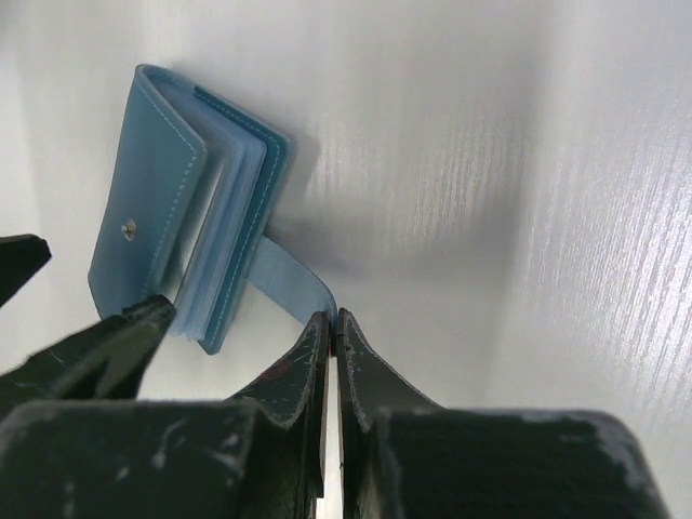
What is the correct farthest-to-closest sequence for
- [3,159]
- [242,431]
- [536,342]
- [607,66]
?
[3,159] > [536,342] > [607,66] > [242,431]

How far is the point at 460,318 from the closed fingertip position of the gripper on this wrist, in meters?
0.04

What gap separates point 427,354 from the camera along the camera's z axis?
0.16 m

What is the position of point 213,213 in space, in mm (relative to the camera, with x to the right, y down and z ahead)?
(-48, -18, 152)

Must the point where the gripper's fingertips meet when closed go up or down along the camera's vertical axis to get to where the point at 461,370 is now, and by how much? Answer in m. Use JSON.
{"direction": "down", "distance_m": 0.019}

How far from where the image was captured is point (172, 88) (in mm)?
168

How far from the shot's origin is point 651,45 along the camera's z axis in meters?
0.11

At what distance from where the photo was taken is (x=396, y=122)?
0.14 m

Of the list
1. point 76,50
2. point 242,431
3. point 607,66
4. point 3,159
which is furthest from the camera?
point 3,159

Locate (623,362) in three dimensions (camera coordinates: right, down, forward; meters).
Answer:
(0.086, 0.031, 0.130)

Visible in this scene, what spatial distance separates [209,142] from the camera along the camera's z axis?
145 millimetres

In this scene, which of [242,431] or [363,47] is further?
[363,47]

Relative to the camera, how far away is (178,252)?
161mm

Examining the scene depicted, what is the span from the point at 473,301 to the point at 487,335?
1.3 cm

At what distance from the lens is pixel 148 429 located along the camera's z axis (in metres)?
0.03

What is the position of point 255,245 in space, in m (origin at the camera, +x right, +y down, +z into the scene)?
(-0.036, -0.007, 0.170)

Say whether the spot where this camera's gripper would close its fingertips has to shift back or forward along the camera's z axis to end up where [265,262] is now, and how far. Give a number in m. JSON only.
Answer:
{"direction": "forward", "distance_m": 0.023}

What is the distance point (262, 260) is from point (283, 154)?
0.04 metres

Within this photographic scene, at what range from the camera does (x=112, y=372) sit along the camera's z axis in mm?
144

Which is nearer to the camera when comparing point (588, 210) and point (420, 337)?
point (588, 210)

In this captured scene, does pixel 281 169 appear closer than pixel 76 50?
Yes

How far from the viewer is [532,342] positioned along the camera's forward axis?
0.14 m

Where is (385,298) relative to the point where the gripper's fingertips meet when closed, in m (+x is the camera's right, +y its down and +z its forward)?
(0.019, -0.007, 0.013)

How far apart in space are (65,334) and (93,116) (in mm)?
141

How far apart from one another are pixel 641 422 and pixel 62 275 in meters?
0.29

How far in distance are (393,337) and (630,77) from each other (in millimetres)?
111

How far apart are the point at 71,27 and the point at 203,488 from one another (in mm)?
251
